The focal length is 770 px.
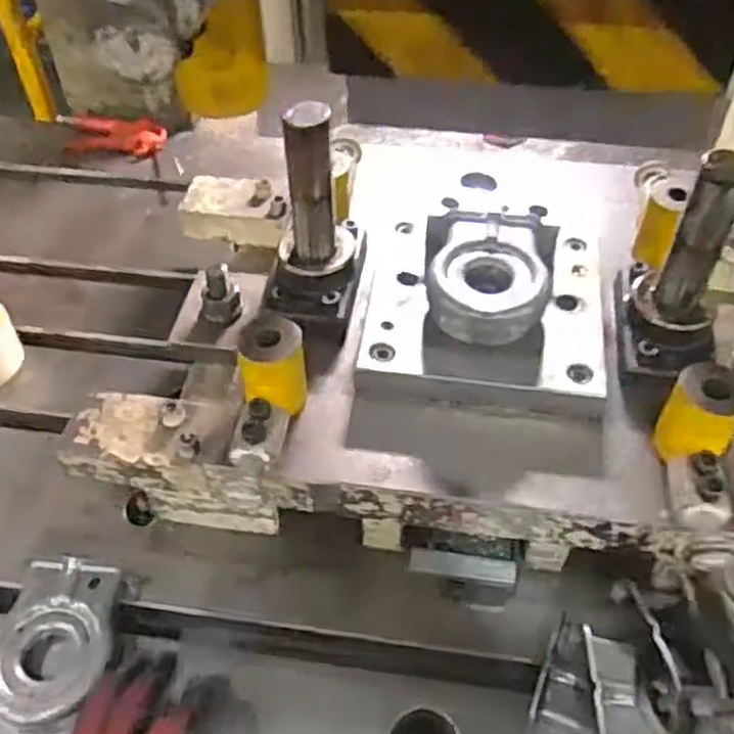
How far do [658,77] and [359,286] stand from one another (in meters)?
0.360

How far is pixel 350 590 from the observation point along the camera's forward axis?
0.638 m

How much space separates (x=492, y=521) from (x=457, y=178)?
1.829 feet

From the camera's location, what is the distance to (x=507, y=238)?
664mm

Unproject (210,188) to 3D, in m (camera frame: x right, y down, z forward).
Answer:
(-0.173, -0.197, 0.846)

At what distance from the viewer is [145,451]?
61.9cm

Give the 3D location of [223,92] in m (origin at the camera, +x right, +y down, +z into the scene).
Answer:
(-0.078, -0.149, 0.417)

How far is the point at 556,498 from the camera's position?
56.9 cm

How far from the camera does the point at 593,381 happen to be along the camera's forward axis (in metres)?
0.608

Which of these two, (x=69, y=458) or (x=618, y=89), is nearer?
(x=618, y=89)

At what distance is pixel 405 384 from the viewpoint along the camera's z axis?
0.659 m

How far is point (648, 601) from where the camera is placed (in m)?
0.556

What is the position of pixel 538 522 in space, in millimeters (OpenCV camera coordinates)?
(130, 118, 581)

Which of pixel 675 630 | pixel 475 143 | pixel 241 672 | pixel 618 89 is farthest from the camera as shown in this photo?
pixel 475 143

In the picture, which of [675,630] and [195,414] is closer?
[675,630]

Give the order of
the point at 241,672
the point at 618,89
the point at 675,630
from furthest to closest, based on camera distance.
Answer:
the point at 241,672, the point at 675,630, the point at 618,89

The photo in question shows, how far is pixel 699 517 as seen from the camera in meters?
0.534

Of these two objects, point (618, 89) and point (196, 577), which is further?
point (196, 577)

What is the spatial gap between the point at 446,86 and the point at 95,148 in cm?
77.2

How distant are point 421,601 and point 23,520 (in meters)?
0.377

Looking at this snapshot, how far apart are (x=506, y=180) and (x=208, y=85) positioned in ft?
2.187

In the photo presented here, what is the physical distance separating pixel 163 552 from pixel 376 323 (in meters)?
0.266

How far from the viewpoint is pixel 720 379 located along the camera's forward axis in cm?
56.7
